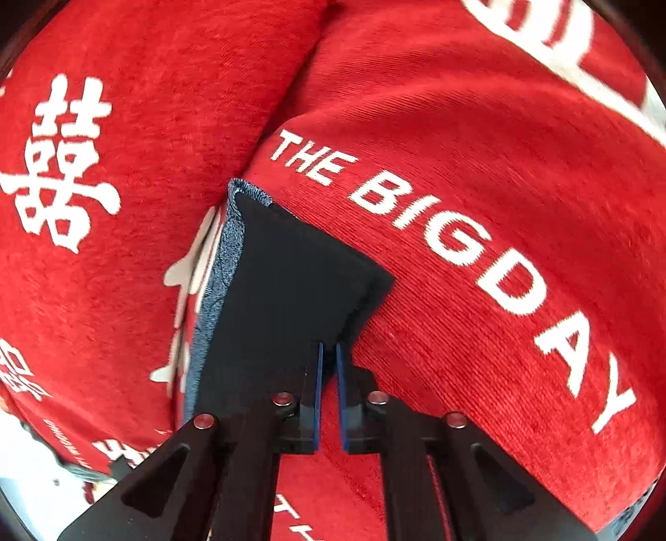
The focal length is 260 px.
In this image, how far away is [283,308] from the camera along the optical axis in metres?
0.164

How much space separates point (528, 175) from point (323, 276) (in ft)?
0.418

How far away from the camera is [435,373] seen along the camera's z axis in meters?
0.109

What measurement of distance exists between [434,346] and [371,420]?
55mm

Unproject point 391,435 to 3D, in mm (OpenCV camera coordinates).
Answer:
(18, 44, 63)

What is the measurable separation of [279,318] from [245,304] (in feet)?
0.136

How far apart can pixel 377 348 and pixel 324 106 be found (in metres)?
0.200

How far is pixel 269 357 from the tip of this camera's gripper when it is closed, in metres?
0.064

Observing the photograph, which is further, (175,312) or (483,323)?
(175,312)

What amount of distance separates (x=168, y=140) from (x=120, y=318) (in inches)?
8.60

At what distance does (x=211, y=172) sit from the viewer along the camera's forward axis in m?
0.219

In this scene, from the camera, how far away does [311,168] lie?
0.629 ft

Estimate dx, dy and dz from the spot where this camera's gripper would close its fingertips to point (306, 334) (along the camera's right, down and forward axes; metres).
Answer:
(-0.015, -0.005, 0.022)

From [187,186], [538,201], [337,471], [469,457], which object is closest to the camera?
[469,457]

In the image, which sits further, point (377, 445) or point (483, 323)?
point (483, 323)

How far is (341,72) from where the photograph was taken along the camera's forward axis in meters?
0.165

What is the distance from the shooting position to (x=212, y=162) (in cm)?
21.1

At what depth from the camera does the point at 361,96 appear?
0.517 ft

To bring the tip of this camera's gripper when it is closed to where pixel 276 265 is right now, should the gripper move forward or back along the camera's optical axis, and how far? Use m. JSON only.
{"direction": "forward", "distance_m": 0.040}

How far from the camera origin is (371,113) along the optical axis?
152mm

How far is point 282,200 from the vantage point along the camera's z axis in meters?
0.199

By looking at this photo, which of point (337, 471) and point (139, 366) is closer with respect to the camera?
point (337, 471)

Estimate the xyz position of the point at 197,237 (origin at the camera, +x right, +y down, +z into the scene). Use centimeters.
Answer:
(-15.5, -5.2, 26.8)

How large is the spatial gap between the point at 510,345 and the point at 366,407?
0.237ft

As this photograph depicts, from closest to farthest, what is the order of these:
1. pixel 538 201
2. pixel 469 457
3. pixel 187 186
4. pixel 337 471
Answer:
pixel 469 457 < pixel 538 201 < pixel 337 471 < pixel 187 186

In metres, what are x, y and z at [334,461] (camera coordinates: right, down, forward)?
(0.003, 0.119, 0.139)

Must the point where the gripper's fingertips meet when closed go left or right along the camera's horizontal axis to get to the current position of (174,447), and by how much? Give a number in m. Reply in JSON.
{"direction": "left", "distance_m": 0.047}
